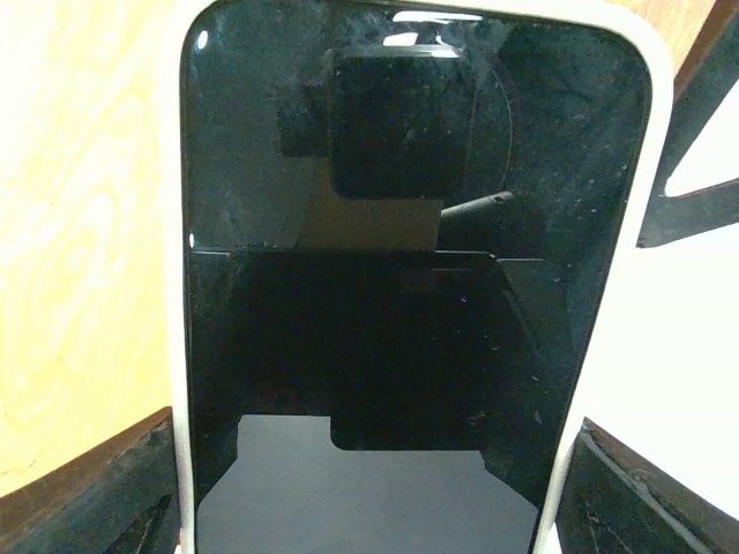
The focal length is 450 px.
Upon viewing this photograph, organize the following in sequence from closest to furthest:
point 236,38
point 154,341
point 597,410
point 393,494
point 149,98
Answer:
point 236,38 < point 393,494 < point 149,98 < point 154,341 < point 597,410

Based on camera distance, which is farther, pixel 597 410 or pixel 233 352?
pixel 597 410

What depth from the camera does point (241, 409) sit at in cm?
8.1

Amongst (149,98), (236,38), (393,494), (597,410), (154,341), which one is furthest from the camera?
(597,410)

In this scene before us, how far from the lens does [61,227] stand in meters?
0.22

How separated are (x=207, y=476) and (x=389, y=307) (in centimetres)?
4.8

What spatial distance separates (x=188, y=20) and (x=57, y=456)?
10.75 inches

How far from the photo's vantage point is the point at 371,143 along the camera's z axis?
6.8 centimetres

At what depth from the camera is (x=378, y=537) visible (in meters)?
0.09

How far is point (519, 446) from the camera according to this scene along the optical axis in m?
0.08

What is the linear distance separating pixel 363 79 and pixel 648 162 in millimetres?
45

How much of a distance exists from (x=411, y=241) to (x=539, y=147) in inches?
0.94

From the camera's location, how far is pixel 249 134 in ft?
0.22

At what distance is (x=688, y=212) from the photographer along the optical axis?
0.11 meters

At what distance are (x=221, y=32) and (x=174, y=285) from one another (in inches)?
1.54

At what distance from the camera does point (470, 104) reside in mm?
66

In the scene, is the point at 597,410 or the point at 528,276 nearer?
the point at 528,276

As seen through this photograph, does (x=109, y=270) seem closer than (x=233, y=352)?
No

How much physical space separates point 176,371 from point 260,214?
3.2 cm

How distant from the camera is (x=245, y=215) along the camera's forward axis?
7.1 cm

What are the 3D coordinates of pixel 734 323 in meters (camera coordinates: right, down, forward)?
(0.396, 0.053, 0.483)

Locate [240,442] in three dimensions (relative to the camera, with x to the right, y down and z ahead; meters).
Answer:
(-0.024, 0.031, 0.083)

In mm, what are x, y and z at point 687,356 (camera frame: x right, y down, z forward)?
(362, 92, 508)
